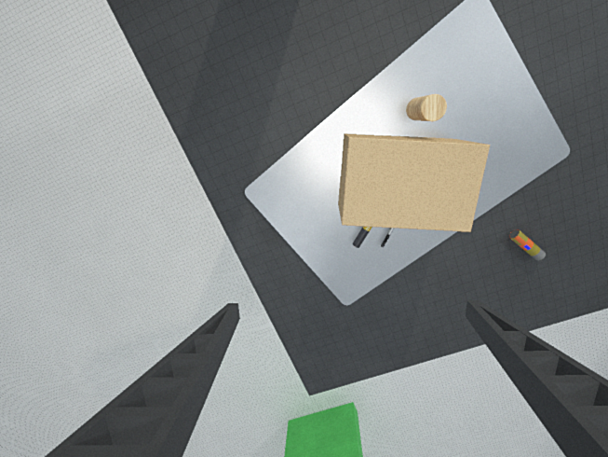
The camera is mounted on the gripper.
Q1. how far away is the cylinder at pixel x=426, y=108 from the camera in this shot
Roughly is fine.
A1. Roughly 32 cm from the viewpoint.

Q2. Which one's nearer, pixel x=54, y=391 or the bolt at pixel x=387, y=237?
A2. the bolt at pixel x=387, y=237

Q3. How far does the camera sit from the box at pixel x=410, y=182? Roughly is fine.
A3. I'd say 32 cm.

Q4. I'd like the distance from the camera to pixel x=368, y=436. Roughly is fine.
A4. About 169 cm from the camera.

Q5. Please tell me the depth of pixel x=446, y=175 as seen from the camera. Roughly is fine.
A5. About 31 cm from the camera.

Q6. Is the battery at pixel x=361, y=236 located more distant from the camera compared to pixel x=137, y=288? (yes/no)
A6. No.

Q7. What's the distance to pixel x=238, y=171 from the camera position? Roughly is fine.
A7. It's 41 cm away.

